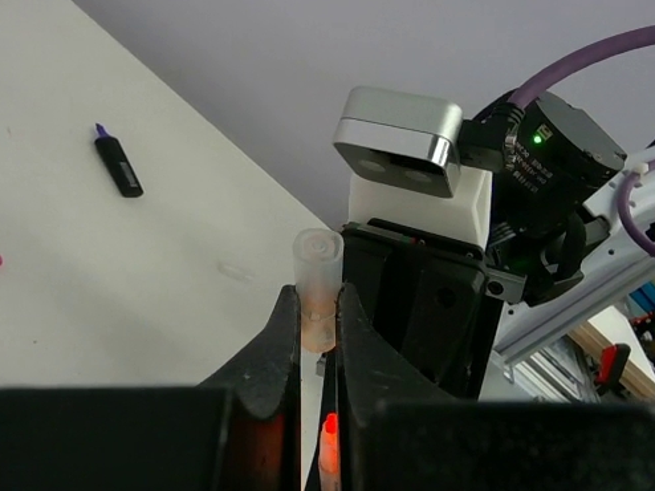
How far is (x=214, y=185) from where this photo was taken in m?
0.661

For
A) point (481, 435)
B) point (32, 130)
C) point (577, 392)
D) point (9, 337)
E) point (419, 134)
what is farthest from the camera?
point (577, 392)

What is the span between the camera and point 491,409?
35 millimetres

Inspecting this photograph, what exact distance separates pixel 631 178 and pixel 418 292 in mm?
261

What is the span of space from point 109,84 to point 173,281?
0.303m

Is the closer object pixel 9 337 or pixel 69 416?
pixel 69 416

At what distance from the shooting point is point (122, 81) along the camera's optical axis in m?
0.670

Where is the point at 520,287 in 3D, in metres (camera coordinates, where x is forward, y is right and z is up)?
(0.207, 0.076, -0.017)

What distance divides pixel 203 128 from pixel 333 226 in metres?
0.262

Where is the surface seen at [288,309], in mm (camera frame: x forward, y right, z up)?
(122, -9, -15)

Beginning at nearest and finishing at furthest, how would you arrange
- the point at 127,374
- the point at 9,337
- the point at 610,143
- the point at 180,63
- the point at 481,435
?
the point at 481,435
the point at 610,143
the point at 9,337
the point at 127,374
the point at 180,63

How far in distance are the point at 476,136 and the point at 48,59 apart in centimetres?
59.5

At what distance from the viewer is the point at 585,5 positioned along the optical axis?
2.091 feet

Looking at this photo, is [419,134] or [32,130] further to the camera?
[32,130]

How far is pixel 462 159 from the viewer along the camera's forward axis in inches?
7.36

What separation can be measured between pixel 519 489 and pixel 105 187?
0.557 meters

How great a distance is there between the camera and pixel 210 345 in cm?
49.0

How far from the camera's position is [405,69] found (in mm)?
720

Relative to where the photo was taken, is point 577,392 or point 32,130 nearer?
point 32,130

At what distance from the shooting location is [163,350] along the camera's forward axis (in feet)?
1.485

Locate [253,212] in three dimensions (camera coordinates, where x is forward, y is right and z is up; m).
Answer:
(0.680, -0.096, 0.043)

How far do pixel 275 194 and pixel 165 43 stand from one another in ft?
0.951

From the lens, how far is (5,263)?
40.4cm
